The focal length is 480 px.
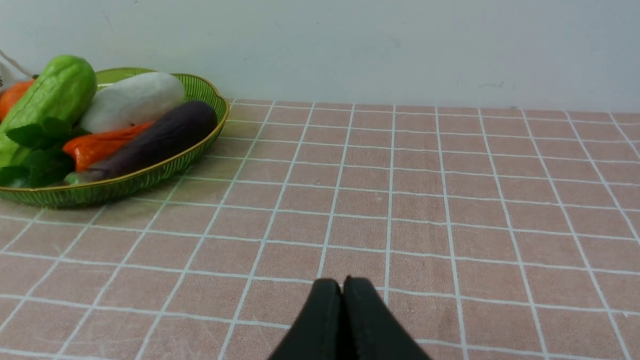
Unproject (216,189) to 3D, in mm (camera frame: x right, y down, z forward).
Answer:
(-92, 8, 434)

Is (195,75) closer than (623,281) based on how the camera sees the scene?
No

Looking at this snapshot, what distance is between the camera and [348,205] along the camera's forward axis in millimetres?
406

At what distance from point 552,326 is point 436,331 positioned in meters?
0.07

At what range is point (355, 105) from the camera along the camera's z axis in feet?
1.85

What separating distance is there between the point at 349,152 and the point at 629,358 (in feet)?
0.93

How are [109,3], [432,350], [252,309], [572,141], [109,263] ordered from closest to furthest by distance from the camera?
1. [432,350]
2. [252,309]
3. [109,263]
4. [572,141]
5. [109,3]

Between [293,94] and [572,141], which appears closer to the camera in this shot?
[572,141]

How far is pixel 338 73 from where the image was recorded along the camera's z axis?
1.797 feet

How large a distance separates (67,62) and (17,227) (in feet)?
0.46

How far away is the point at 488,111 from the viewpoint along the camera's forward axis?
540mm

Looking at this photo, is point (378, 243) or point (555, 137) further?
point (555, 137)

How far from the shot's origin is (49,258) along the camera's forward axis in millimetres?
367

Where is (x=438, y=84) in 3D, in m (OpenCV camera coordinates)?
(0.132, -0.107, 0.541)

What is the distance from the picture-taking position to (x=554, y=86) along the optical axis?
1.729 ft

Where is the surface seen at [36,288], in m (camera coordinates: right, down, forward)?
(-0.198, 0.076, 0.342)

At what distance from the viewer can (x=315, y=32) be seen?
0.52 meters

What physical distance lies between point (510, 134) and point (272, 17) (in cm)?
27.5

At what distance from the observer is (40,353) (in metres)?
0.30

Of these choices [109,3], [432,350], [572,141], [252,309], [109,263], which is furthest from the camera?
[109,3]

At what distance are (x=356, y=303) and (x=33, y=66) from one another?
0.62 metres

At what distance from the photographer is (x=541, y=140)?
1.585 ft

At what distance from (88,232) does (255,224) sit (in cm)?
13.3
